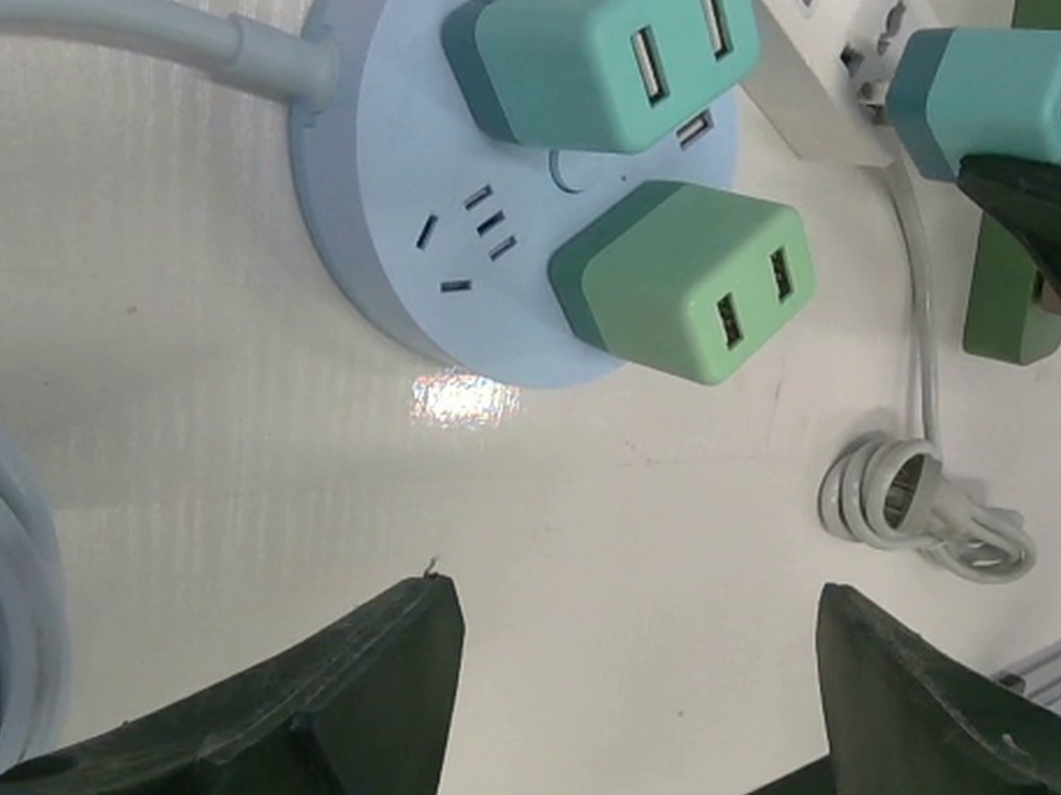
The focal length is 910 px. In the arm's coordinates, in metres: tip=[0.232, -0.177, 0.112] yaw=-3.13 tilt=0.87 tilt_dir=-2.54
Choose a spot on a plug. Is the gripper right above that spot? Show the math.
Plug: pixel (691, 272)
Spot straight below the gripper: (343, 424)
Gap right in the image ≈ 0.047 m
Gap up in the image ≈ 0.040 m
Image right, in the arm's axes = (cos(yaw), sin(yaw)) = (cos(-3.13), sin(-3.13)) = (-1.000, -0.012)
Image up, in the arm's axes = (-sin(yaw), cos(yaw)) = (0.012, -1.000)
Move = gap right × image right + gap up × image up = 0.047 × (-1.000, -0.012) + 0.040 × (0.012, -1.000) = (-0.047, -0.041) m
New position = tip + move = (0.232, -0.177) + (-0.047, -0.041) = (0.185, -0.218) m
Distance to move = √((-0.047)² + (-0.041)²) = 0.062 m
Lined up (within 0.02 m)? 0.062 ≥ 0.02, so no
